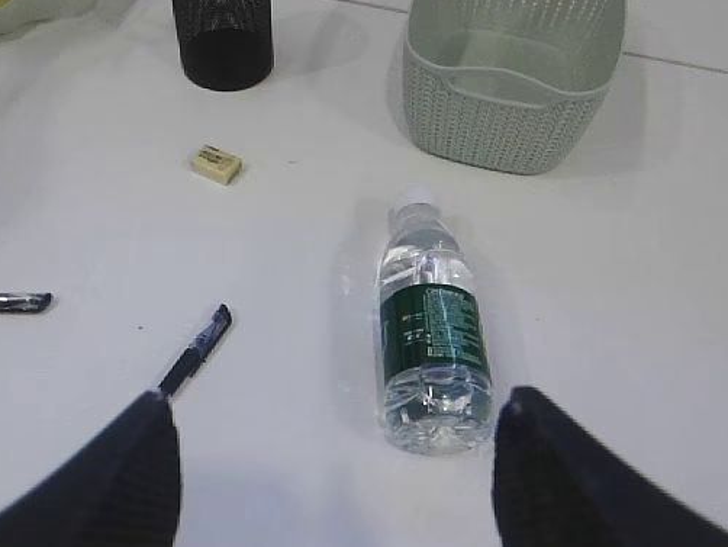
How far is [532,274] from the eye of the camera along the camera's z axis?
19.66 inches

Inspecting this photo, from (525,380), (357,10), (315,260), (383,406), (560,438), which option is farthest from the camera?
(357,10)

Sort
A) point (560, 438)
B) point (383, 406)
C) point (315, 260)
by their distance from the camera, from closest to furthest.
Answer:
point (560, 438) → point (383, 406) → point (315, 260)

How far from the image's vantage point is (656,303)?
0.491 metres

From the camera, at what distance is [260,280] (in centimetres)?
48.0

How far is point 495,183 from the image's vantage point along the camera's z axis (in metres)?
0.551

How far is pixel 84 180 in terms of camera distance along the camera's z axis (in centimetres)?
52.5

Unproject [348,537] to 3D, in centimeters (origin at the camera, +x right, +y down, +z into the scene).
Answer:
(-0.8, 14.0, 38.4)

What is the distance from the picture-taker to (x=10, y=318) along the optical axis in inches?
17.68

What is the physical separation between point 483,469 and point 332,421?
0.090 meters

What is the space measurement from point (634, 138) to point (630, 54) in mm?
118

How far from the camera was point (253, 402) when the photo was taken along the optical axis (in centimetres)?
42.6

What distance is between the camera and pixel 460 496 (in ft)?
1.314

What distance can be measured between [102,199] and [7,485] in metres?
0.212

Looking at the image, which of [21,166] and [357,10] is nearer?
[21,166]

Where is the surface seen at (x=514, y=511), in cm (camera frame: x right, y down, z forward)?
(2.3, 3.6, 11.1)

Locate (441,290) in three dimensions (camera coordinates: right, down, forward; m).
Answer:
(0.045, 0.010, 0.413)

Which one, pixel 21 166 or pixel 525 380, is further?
pixel 21 166

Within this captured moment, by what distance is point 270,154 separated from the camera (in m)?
0.555

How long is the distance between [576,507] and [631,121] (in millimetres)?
577

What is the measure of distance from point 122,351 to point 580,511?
1.299 ft

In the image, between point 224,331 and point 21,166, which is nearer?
point 224,331

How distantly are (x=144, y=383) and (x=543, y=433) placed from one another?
367 millimetres
